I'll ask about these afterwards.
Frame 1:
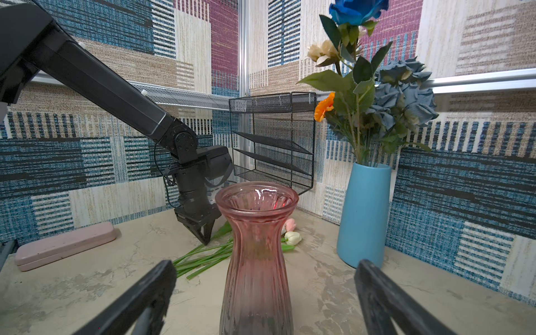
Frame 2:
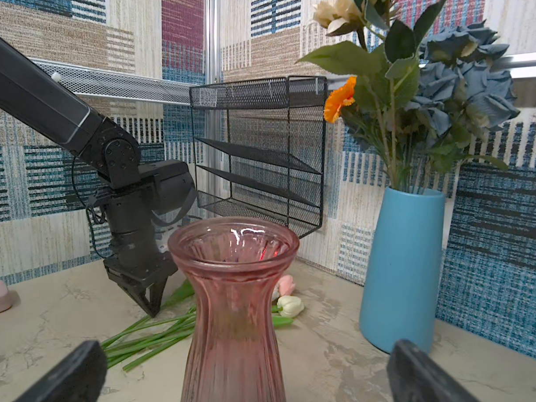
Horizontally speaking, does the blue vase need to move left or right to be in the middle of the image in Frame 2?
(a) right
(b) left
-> b
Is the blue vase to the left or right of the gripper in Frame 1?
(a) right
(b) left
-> a
